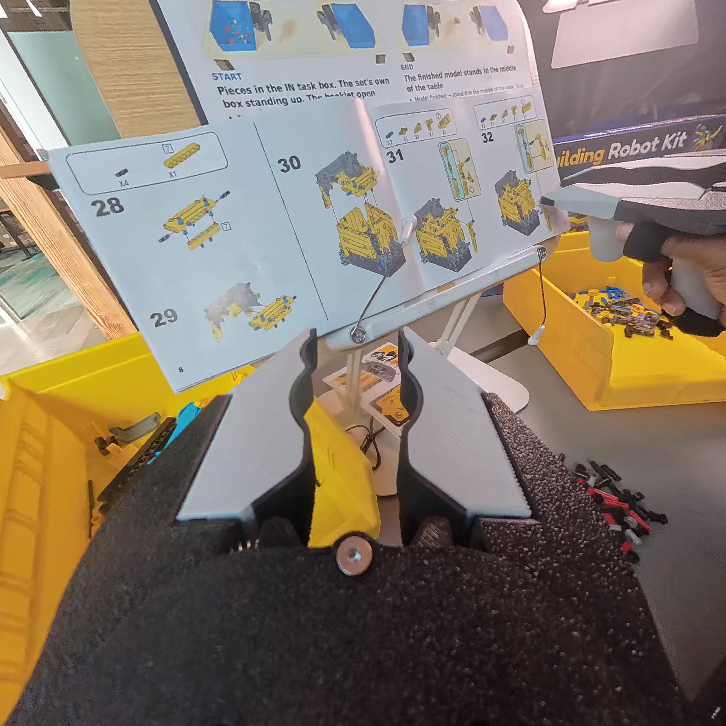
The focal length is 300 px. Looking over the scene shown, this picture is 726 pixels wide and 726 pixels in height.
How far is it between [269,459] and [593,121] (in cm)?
65.0

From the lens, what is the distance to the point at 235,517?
62 mm

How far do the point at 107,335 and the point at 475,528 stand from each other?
8.584 ft

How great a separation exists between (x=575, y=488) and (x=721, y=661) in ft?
0.779

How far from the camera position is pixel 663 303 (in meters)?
0.255

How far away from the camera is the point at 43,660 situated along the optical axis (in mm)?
45

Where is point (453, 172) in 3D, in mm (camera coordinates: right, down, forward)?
(70, -147, 235)

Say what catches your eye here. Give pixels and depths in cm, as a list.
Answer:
- open booklet (235, 235): 16.8 cm
- white stand (452, 290): 22.5 cm
- worktop (589, 452): 28.9 cm
- long black beam (137, 452): 31.4 cm
- yellow bin (78, 373): 30.7 cm

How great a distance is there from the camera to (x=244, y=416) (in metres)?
0.086

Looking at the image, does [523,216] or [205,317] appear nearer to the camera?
[205,317]

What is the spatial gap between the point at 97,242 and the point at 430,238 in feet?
0.650

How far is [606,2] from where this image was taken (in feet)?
1.363

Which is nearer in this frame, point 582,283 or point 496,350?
point 496,350

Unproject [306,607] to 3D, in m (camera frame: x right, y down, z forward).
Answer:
(-0.008, 0.037, 0.046)

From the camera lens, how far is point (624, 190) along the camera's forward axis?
0.221m

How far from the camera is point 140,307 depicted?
0.515 ft

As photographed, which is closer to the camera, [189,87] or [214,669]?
[214,669]

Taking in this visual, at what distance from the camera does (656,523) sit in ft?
0.769
